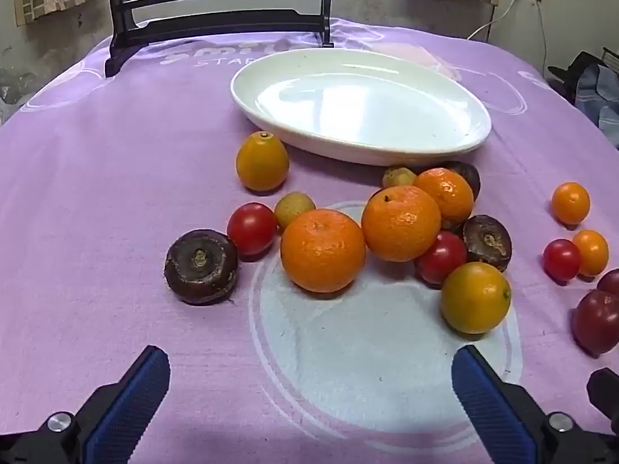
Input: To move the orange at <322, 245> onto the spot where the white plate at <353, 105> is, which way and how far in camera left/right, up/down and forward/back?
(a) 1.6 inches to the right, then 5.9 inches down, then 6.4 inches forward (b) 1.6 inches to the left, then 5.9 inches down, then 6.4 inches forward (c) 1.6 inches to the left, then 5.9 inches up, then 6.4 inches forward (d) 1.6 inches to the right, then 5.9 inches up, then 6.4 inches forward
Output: d
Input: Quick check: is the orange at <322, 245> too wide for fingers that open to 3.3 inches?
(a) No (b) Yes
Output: a
